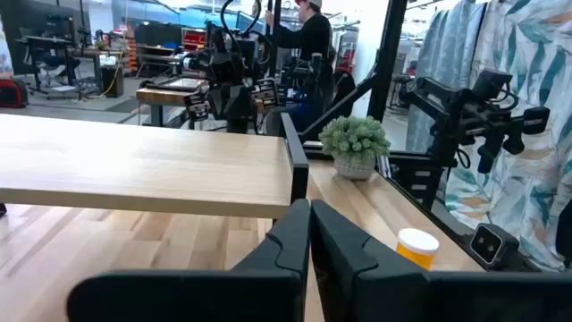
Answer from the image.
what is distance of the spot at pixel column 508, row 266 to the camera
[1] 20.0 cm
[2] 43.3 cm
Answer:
2
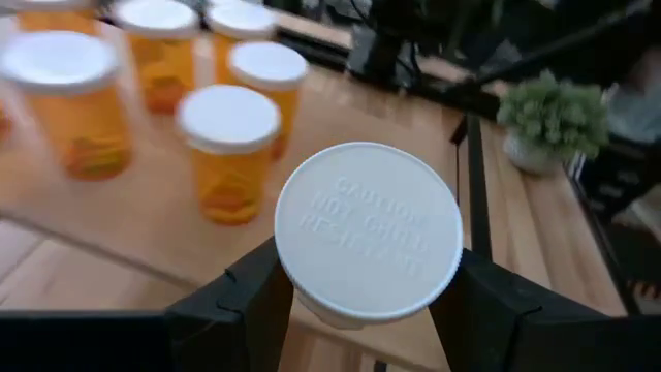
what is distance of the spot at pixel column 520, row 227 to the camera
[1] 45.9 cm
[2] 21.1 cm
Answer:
1
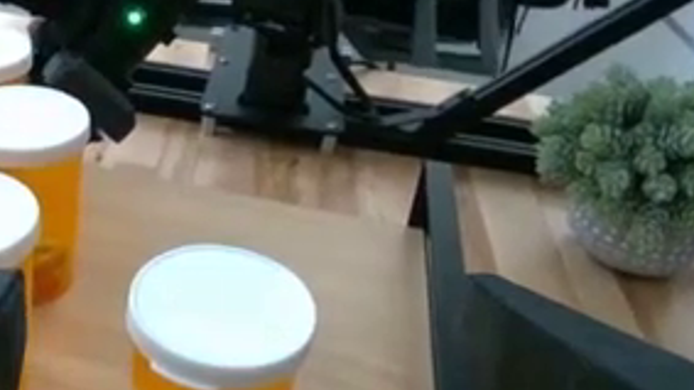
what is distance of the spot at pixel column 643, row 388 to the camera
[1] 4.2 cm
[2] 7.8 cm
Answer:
2
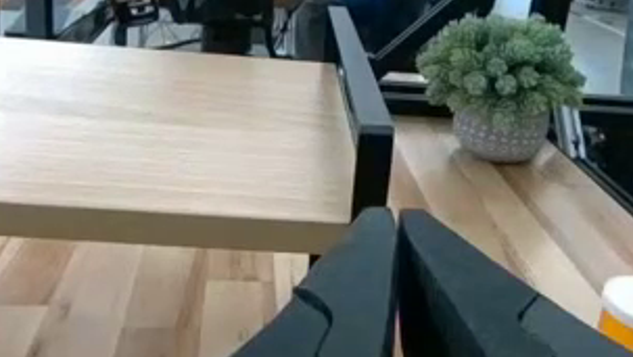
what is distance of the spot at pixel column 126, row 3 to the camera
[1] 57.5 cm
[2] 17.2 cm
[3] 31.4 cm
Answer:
1
